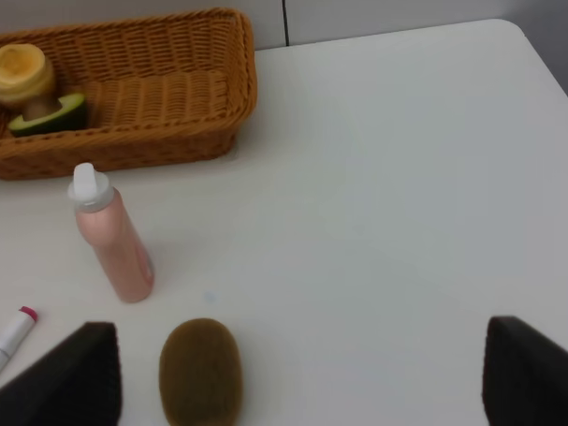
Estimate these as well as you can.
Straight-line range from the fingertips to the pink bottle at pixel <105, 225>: 0.28 metres.
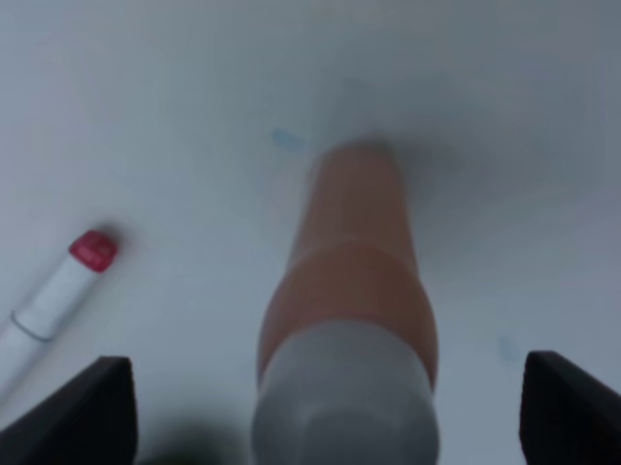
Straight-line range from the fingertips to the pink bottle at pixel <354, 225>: 0.04 metres.
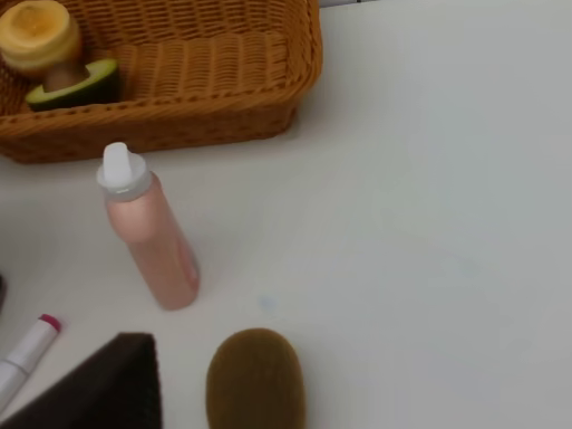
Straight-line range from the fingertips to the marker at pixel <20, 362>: 0.37 metres.
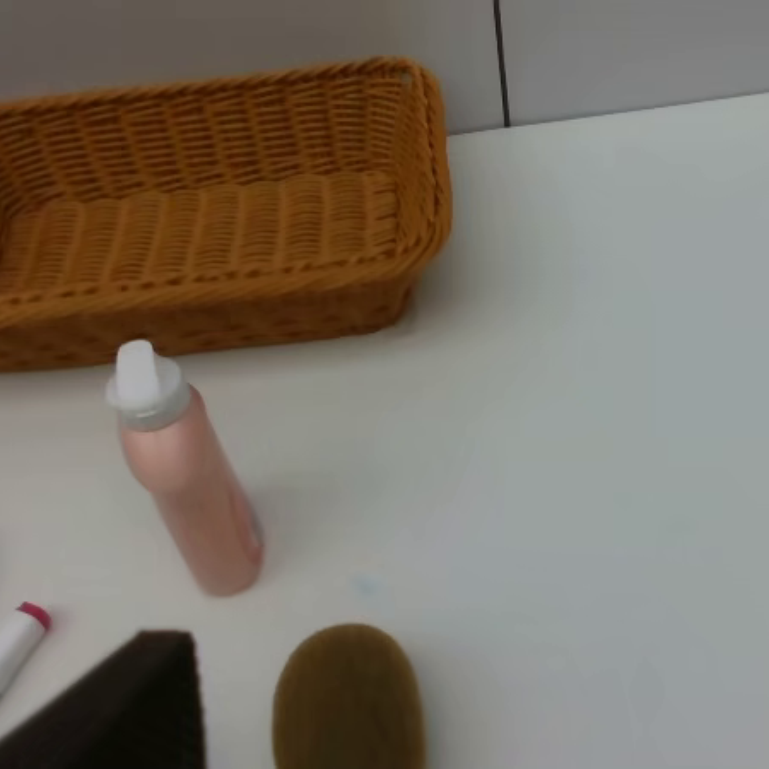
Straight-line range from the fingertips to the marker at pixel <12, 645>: 0.37 metres.
